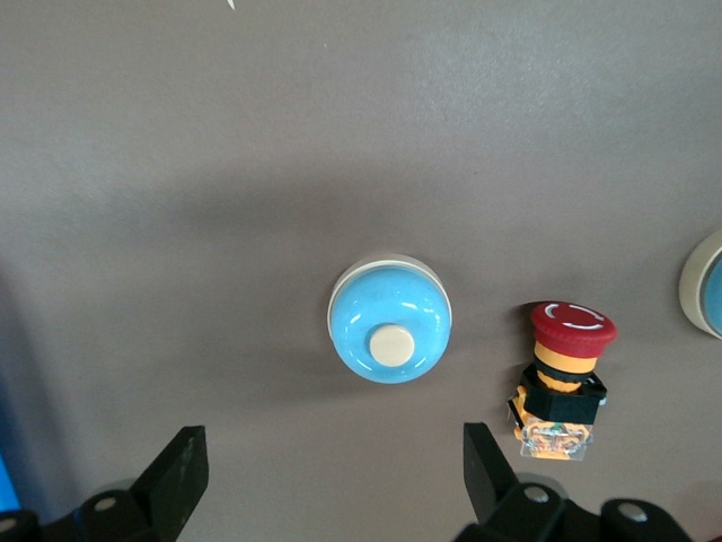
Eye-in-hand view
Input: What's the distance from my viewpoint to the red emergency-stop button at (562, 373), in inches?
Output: 8.3
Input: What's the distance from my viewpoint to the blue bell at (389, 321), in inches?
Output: 7.8
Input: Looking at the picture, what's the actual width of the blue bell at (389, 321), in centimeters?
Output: 5.8
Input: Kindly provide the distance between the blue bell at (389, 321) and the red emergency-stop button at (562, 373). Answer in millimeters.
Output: 90
